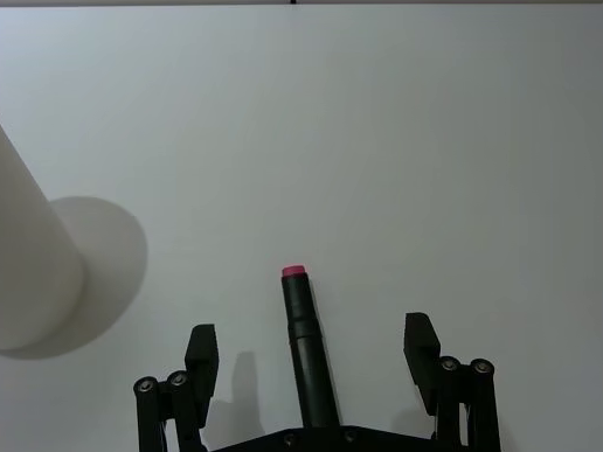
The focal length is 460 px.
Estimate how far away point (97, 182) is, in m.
0.286
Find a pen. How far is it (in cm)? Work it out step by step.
Pixel: (309, 355)
Opposite edges: (291, 350), (323, 344)
Apparent size = √((323 - 291)² + (350 - 344)²) = 33 px
Actual size ≈ 1.5 cm
Distance = focal length × actual size / apparent size = 460 × 1.5 / 33 = 20.9 cm
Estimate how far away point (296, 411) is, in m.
0.217
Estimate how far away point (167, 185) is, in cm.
28.3
